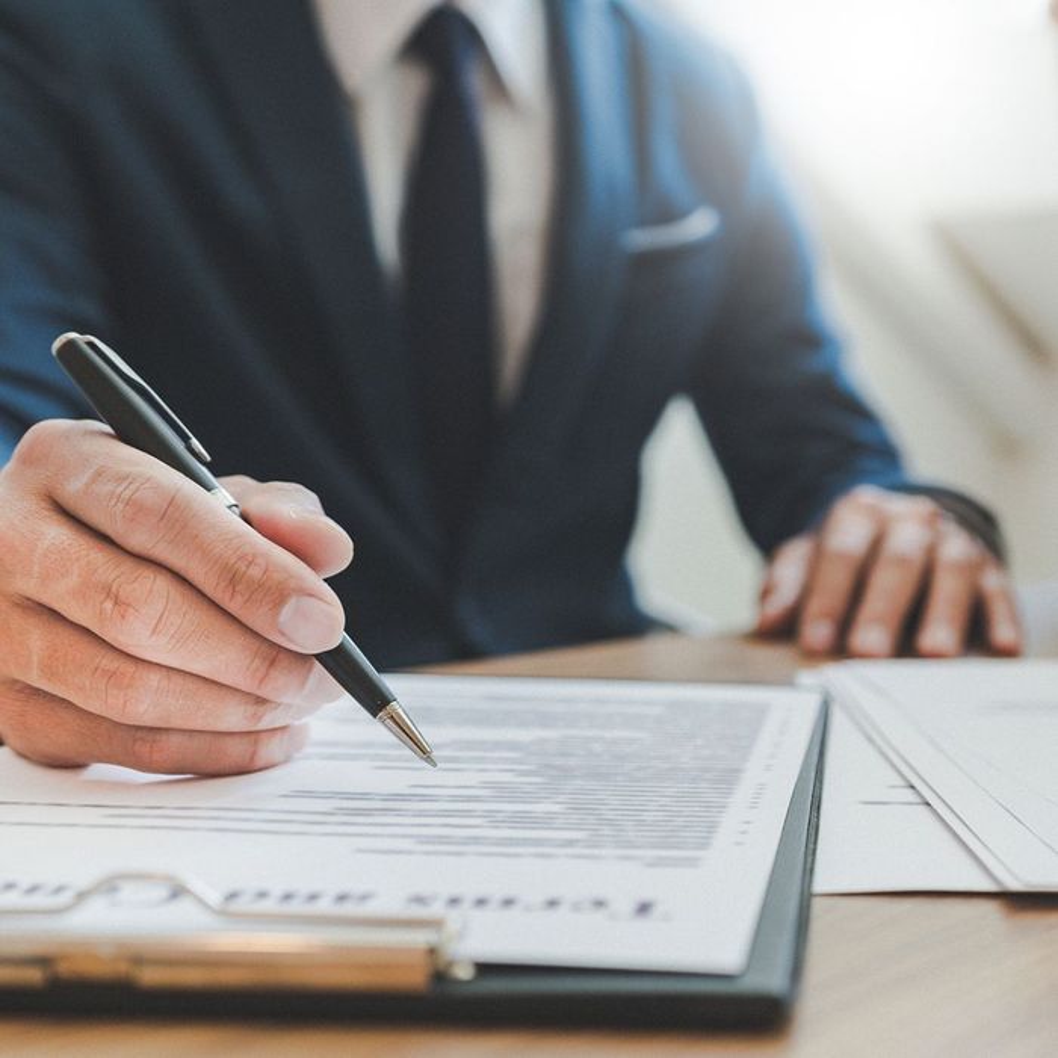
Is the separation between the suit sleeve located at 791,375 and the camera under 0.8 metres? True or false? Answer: False
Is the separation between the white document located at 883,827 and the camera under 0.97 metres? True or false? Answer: True
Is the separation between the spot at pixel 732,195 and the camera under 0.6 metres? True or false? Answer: False
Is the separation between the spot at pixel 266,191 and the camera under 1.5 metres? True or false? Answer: True
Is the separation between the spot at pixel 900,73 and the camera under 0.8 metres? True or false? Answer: False
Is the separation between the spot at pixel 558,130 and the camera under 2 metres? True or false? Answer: True
